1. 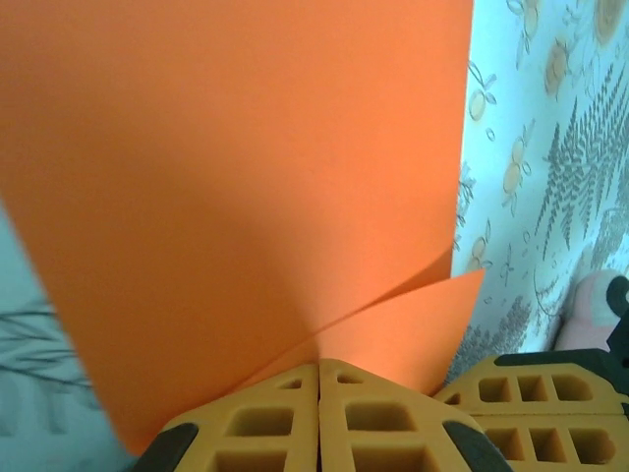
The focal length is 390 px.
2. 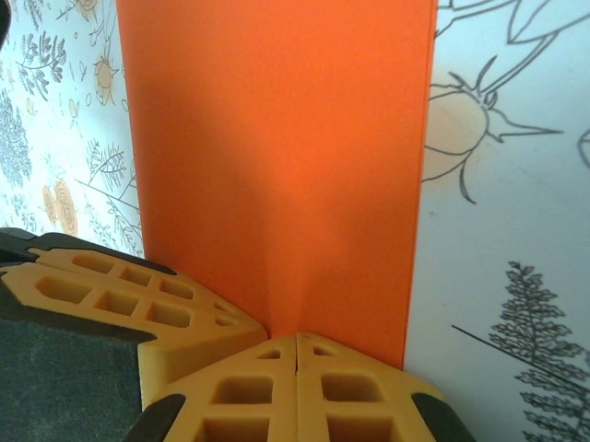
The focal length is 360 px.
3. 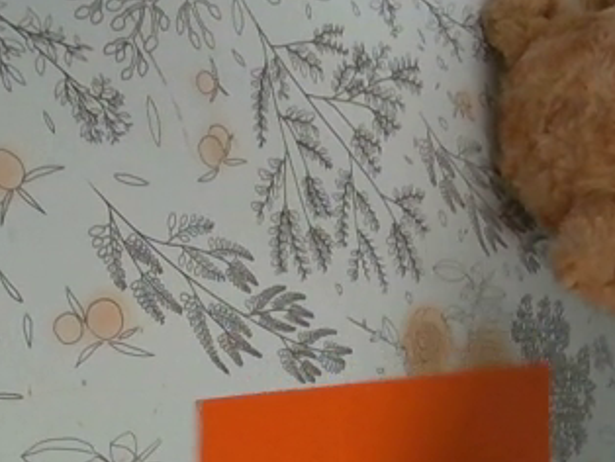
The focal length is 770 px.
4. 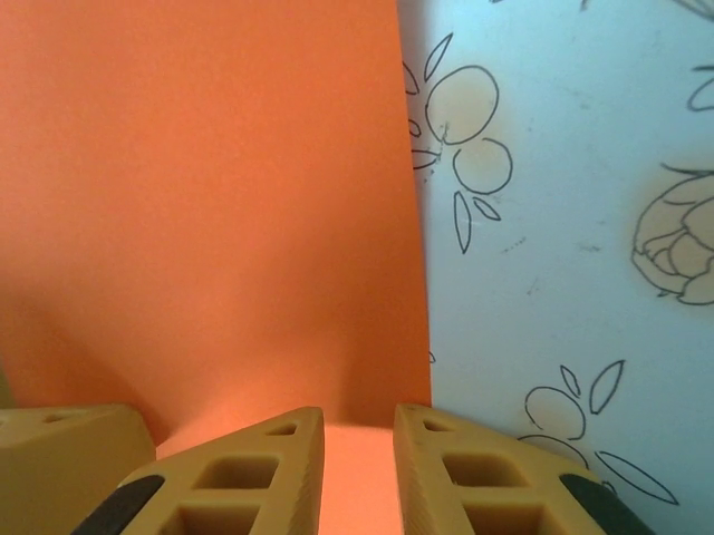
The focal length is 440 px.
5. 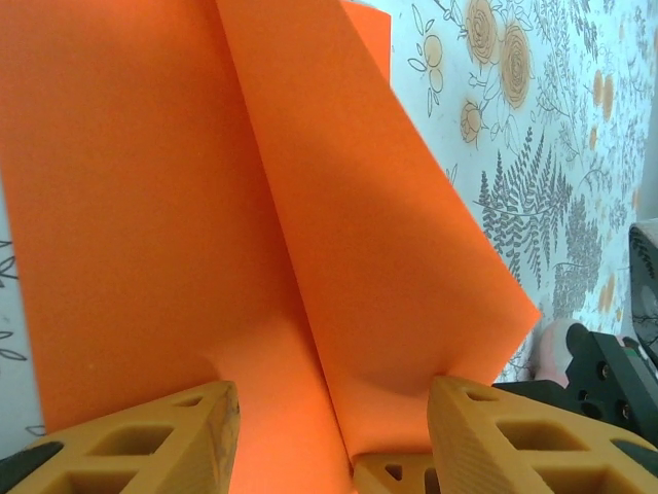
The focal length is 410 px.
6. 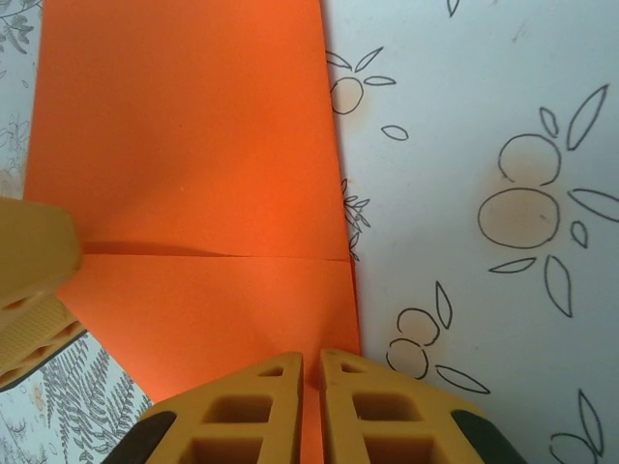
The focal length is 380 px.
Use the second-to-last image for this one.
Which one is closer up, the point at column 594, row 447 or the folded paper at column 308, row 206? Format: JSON {"value": "point at column 594, row 447"}
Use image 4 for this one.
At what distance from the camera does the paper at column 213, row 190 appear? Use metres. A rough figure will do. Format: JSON {"value_m": 0.10}
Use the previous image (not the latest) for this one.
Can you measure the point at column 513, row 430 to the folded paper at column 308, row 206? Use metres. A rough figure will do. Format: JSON {"value_m": 0.06}
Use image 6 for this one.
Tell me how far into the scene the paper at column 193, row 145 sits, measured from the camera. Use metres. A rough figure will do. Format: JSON {"value_m": 0.11}
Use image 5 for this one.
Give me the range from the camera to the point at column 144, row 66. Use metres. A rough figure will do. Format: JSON {"value_m": 0.08}
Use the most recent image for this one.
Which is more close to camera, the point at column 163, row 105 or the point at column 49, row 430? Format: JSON {"value": "point at column 163, row 105"}
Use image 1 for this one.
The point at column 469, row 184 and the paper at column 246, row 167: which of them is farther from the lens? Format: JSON {"value": "point at column 469, row 184"}
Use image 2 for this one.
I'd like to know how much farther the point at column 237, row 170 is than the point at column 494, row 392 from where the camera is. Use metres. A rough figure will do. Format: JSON {"value_m": 0.04}
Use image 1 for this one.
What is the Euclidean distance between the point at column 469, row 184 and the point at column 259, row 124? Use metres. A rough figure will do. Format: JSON {"value_m": 0.08}
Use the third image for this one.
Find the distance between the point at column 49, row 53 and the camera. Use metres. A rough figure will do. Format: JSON {"value_m": 0.19}
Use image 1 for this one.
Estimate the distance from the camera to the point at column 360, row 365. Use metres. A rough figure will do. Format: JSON {"value_m": 0.10}
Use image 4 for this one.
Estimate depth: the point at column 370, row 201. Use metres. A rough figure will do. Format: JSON {"value_m": 0.09}
